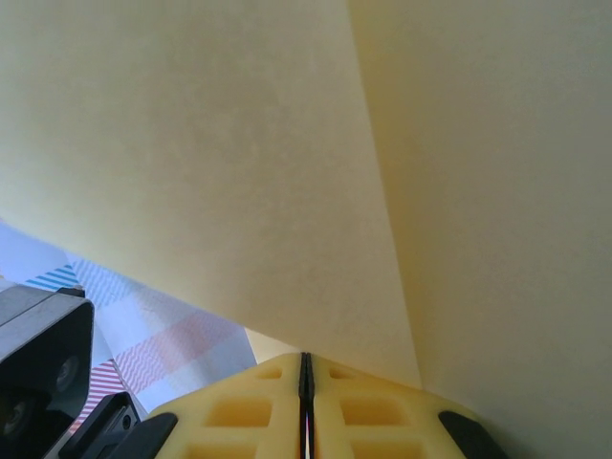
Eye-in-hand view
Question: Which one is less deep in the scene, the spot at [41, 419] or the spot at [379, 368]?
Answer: Measured from the camera, the closer of the spot at [41, 419] and the spot at [379, 368] is the spot at [379, 368].

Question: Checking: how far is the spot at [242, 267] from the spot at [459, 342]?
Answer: distance from the spot at [242, 267] to the spot at [459, 342] is roughly 0.05 m

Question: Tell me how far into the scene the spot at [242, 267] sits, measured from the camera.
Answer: The scene depth at the spot at [242, 267] is 0.09 m.

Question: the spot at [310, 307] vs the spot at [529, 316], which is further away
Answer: Depth comparison of the spot at [310, 307] and the spot at [529, 316]: the farther is the spot at [310, 307].

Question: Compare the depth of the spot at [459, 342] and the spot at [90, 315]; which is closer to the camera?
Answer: Looking at the spot at [459, 342] and the spot at [90, 315], the camera sits closer to the spot at [459, 342].

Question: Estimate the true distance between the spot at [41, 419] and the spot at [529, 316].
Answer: The spot at [529, 316] lies at a distance from the spot at [41, 419] of about 0.13 m.

